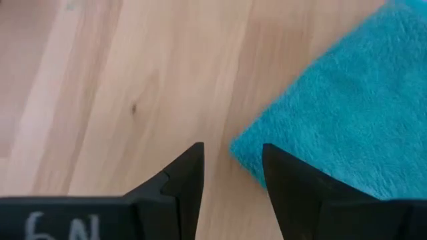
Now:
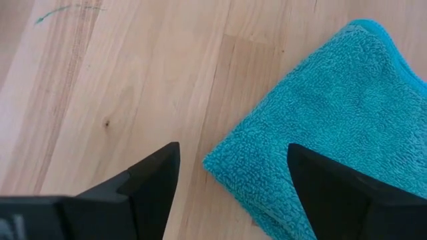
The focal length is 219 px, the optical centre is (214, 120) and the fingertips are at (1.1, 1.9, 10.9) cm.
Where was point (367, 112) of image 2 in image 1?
[406, 98]
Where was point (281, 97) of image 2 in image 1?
[312, 82]
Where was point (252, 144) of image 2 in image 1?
[281, 130]
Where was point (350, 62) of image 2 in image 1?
[389, 44]
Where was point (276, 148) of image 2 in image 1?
[306, 134]
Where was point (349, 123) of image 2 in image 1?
[386, 110]
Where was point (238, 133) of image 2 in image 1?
[266, 119]
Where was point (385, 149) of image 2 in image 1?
[425, 139]
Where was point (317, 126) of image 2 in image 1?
[350, 112]
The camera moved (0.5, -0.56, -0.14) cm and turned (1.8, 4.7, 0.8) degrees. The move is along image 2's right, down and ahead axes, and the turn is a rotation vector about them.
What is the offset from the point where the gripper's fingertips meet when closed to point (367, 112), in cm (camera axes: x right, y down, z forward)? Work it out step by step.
Same point in image 1: (406, 98)
Lens distortion: small
Corrected for the turn = (406, 98) rotated by (-1.8, -4.7, -0.8) degrees = (376, 104)
Parallax in x = 376 - 367 = 9 px, too small to triangulate
Depth by eye ≈ 15.3 cm
Right of the camera = (x - centre x) · depth / focal length = (367 - 214) · 15.3 / 219 = 10.7 cm
Down from the camera = (y - centre y) · depth / focal length = (112 - 120) · 15.3 / 219 = -0.6 cm
From the fingertips = (right, down, depth) - fingertips = (10.7, -0.6, 15.3) - (1.1, 1.9, 10.9) = (9.6, -2.5, 4.4) cm
If I closed now, would that point be between the fingertips? no
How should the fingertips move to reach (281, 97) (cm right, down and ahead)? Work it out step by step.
Same point in image 1: (312, 82)
Lens distortion: small
Corrected for the turn = (312, 82) rotated by (-1.8, -4.7, -0.8) degrees = (290, 89)
Parallax in x = 290 - 281 = 9 px, too small to triangulate
Depth by eye ≈ 14.5 cm
Right of the camera = (x - centre x) · depth / focal length = (281 - 214) · 14.5 / 219 = 4.4 cm
Down from the camera = (y - centre y) · depth / focal length = (97 - 120) · 14.5 / 219 = -1.5 cm
From the fingertips = (right, down, depth) - fingertips = (4.4, -1.5, 14.5) - (1.1, 1.9, 10.9) = (3.3, -3.4, 3.6) cm
If I closed now, would that point be between the fingertips? no
